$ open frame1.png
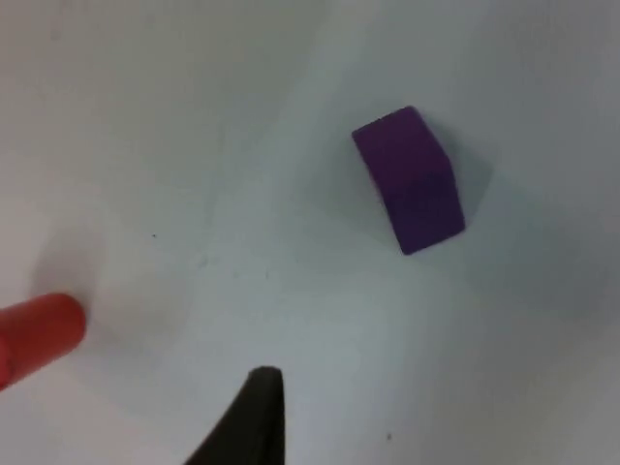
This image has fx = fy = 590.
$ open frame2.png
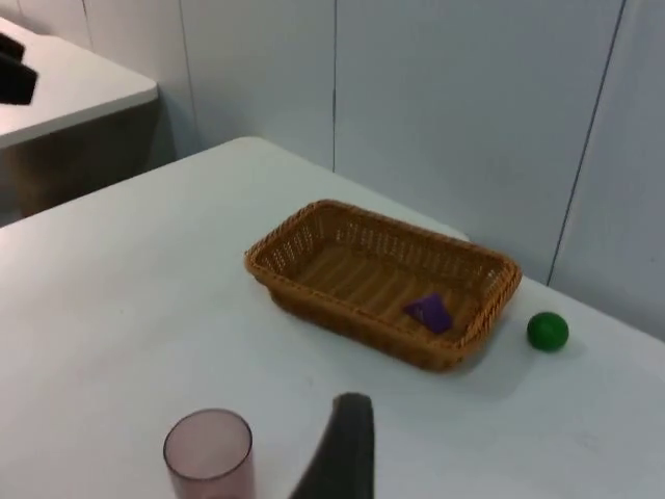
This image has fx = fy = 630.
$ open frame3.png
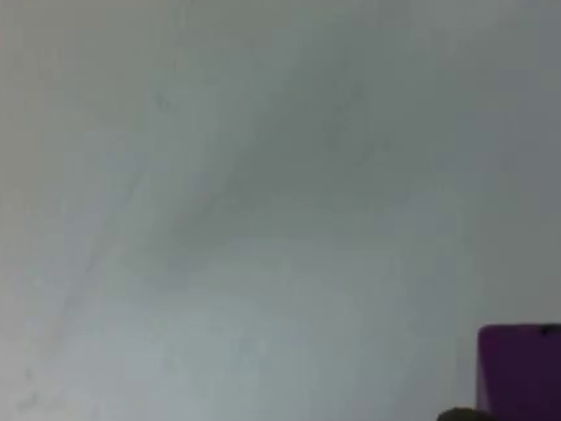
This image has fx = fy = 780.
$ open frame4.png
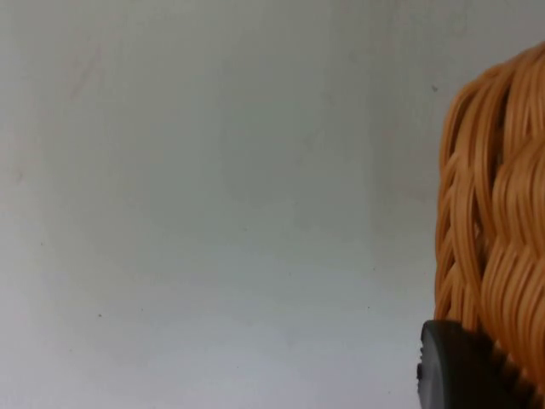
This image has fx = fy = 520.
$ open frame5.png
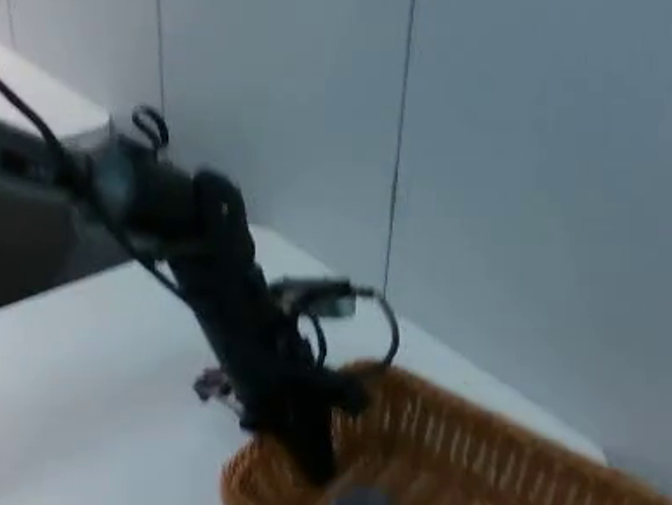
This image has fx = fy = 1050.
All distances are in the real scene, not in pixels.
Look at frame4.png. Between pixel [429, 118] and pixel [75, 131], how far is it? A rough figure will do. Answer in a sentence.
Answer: In the real scene, pixel [75, 131] and pixel [429, 118] are separated by 19 cm, point to point.
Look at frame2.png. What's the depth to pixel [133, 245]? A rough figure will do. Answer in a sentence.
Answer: The camera depth at pixel [133, 245] is 89 cm.
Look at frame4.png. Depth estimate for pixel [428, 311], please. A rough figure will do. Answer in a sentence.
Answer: From the lens, pixel [428, 311] is about 32 cm away.
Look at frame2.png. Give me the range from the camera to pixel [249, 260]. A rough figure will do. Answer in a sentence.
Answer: Seen from the camera, pixel [249, 260] lies at a depth of 76 cm.
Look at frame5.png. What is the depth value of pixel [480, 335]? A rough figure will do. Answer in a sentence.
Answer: From the look of it, pixel [480, 335] is 100 cm from the camera.
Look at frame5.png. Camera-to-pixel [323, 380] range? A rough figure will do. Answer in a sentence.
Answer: The depth of pixel [323, 380] is 78 cm.
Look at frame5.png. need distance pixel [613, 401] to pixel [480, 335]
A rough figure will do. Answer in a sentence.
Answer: From pixel [613, 401] to pixel [480, 335] it is 15 cm.
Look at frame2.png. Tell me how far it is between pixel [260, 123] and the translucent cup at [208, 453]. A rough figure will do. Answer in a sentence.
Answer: The straight-line distance between pixel [260, 123] and the translucent cup at [208, 453] is 77 cm.
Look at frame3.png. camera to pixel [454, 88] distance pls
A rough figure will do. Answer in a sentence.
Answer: The picture puts pixel [454, 88] at a depth of 18 cm.
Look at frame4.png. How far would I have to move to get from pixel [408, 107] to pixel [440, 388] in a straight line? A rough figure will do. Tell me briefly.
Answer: Straight-line distance, pixel [408, 107] to pixel [440, 388]: 22 cm.
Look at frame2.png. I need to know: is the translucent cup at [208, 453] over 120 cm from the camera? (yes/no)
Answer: No.
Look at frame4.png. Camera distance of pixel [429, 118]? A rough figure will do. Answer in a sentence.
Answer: The distance between the lens and pixel [429, 118] is 31 cm.
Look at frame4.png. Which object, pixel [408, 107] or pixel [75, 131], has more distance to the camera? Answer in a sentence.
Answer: For pixel [408, 107] versus pixel [75, 131], the deeper object is pixel [408, 107].
